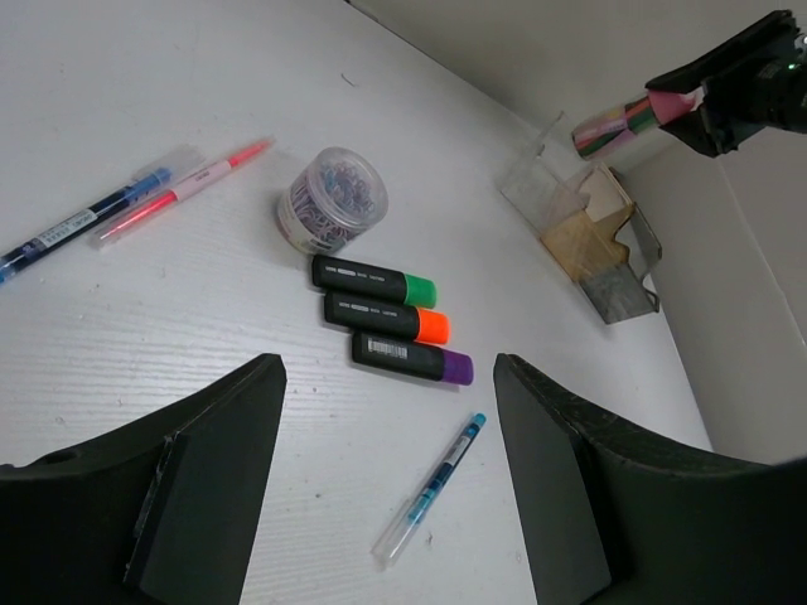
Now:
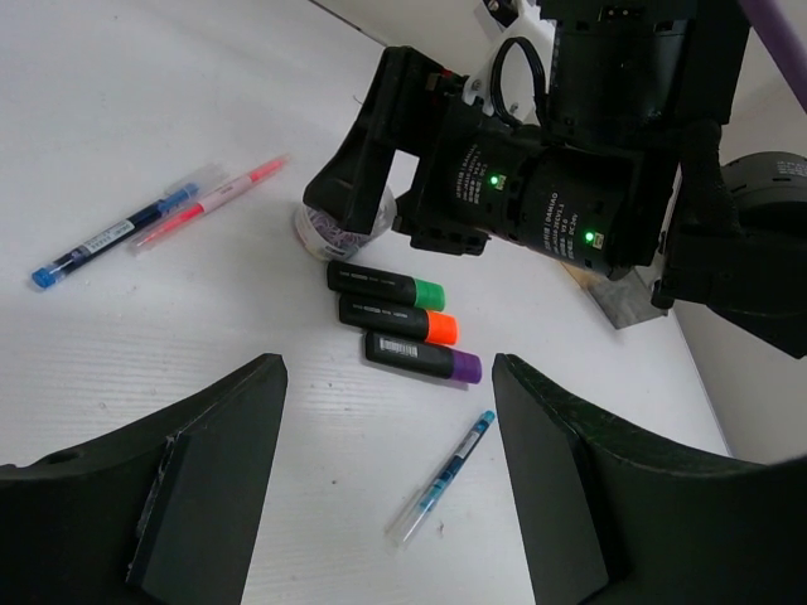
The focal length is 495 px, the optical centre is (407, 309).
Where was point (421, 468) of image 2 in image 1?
[410, 477]
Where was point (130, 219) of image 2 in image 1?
[92, 209]
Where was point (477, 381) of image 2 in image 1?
[468, 382]
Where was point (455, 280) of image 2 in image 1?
[445, 275]
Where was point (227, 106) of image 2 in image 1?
[204, 83]
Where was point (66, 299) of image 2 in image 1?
[17, 299]
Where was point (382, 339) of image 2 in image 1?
[370, 340]
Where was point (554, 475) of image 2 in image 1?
on the gripper
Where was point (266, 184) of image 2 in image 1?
[246, 170]
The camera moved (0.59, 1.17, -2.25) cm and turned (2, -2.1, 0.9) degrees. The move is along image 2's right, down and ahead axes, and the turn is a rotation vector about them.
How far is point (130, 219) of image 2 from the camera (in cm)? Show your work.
In image 1: (92, 209)
Lens distortion: small
With the camera's turn undone = (92, 209) rotated by (-2, 2.1, -0.9) degrees = (117, 234)
Parallax in y = 234 − 219 = 15 px
Pixels from centre = 234 − 309 = -75 px
Depth = (focal length × move down − pixels from centre × move ahead) / parallax = (495 × 1.17 − (-75) × (-2.25)) / 15 = (579.15 − 168.75) / 15 = 410.4 / 15 = 27.4 cm
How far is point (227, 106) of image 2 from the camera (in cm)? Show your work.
In image 1: (204, 83)
Lens distortion: small
With the camera's turn undone = (204, 83) rotated by (-2, 2.1, -0.9) degrees = (224, 110)
Parallax in y = 110 − 106 = 4 px, too small to triangulate
Depth ≈ 37.7 cm
